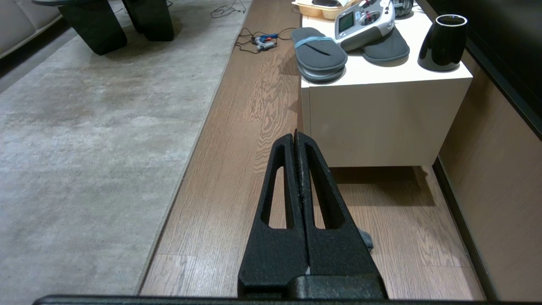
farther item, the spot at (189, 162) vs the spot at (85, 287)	The spot at (189, 162)
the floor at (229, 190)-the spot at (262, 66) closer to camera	The floor at (229, 190)
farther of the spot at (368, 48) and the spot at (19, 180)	The spot at (19, 180)
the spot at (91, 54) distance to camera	76 in
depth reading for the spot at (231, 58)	65 in
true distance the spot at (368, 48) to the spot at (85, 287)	41 in
